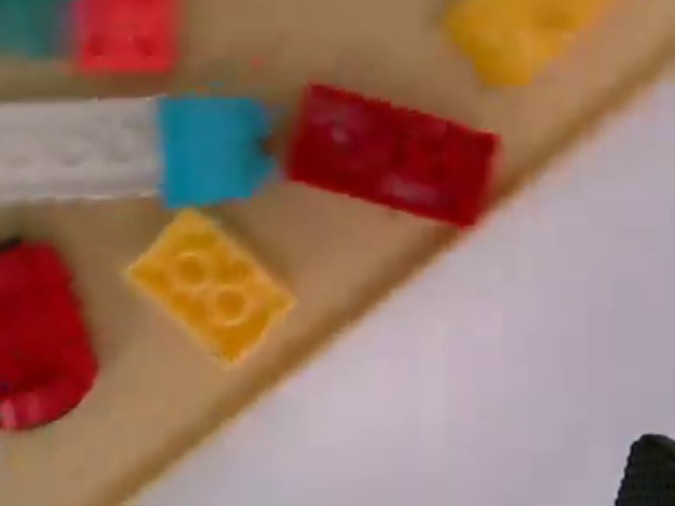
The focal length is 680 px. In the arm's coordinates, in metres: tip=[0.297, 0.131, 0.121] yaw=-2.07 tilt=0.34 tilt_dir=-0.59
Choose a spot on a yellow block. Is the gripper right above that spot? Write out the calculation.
Yellow block: pixel (196, 273)
Spot straight below the gripper: (283, 286)
Error right in the picture ≈ -0.029 m
Error up in the picture ≈ 0.003 m
Picture right, in the arm's axes = (cos(yaw), sin(yaw)) = (cos(-2.07), sin(-2.07)) = (-0.479, -0.878)
Picture up, in the arm's axes = (-sin(yaw), cos(yaw)) = (0.878, -0.479)
Move = error right × picture right + error up × picture up = -0.029 × (-0.479, -0.878) + 0.003 × (0.878, -0.479) = (0.017, 0.024) m
Goal = tip + move = (0.297, 0.131) + (0.017, 0.024) = (0.314, 0.155) m
Length of the move = √(0.017² + 0.024²) = 0.029 m
Lined up (within 0.02 m)? 0.029 ≥ 0.02, so no
